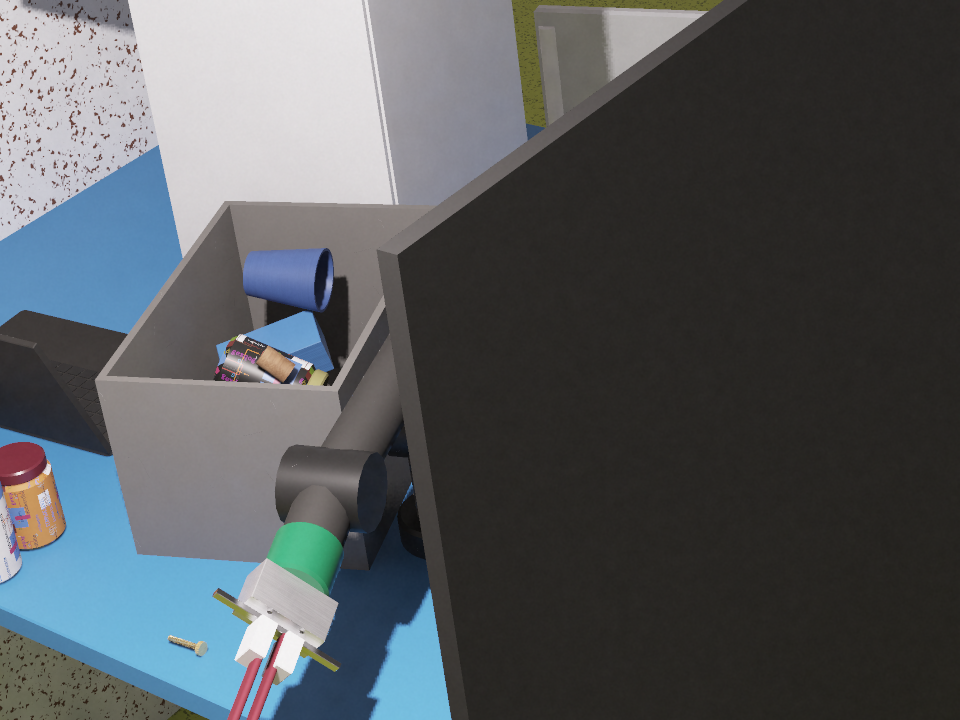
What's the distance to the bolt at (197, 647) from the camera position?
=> 2.19 m
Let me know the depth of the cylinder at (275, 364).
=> 2.31 m
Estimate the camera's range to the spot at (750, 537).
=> 2.22 m
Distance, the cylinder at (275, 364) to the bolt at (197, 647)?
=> 0.31 m
